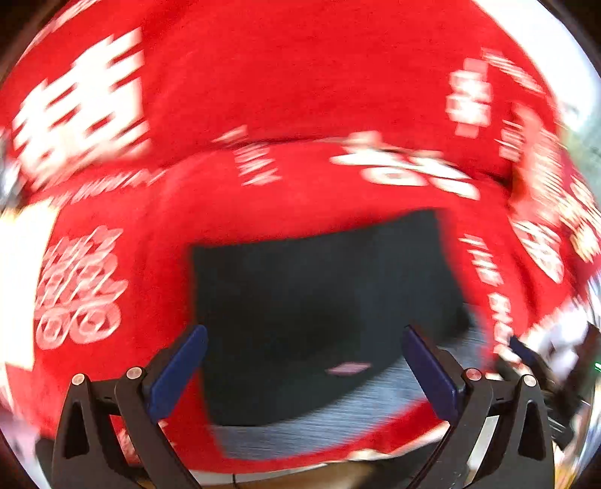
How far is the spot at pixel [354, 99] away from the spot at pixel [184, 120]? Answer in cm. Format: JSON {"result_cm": 30.0}
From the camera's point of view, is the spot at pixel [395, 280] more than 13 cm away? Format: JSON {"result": true}
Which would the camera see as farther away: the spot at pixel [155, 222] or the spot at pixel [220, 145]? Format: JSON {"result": "spot at pixel [220, 145]"}
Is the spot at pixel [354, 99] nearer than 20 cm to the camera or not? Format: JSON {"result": false}
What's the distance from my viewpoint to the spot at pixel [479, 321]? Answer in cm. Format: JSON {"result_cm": 27.5}
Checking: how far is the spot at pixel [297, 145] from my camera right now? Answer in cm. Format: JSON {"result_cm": 41.1}
